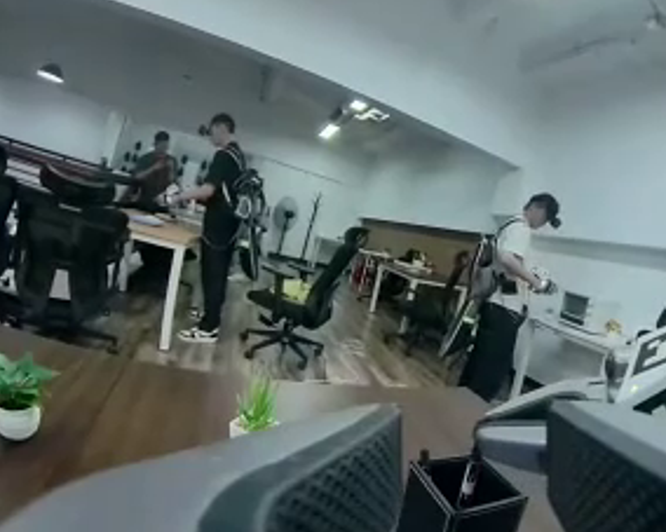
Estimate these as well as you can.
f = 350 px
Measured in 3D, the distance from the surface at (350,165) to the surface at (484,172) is 7.5 feet.
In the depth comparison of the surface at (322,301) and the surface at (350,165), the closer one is the surface at (322,301).
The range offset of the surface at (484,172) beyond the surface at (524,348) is 3.7 feet.
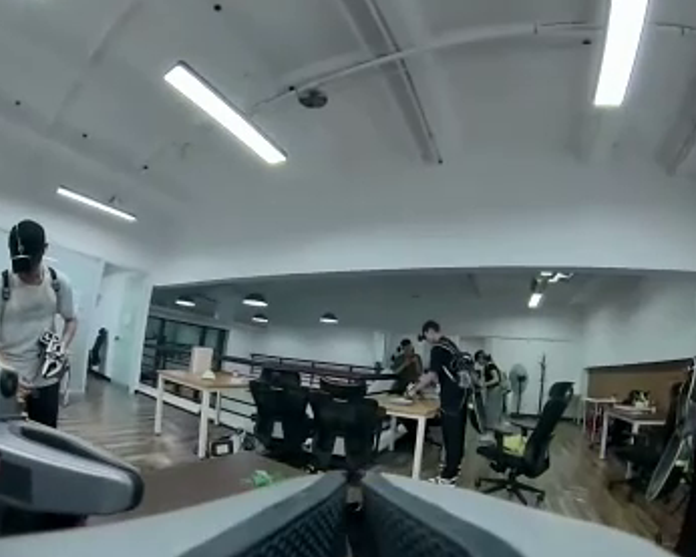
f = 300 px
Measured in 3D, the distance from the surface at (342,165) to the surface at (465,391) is 10.0 feet.
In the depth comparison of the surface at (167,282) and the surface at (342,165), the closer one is the surface at (342,165).
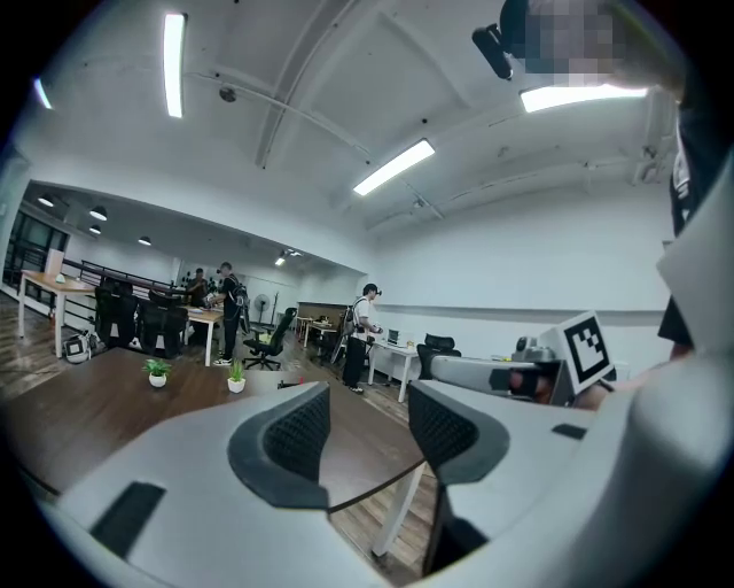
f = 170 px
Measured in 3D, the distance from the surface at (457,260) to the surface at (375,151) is 6.7 feet.
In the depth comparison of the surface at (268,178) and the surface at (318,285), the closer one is the surface at (268,178).
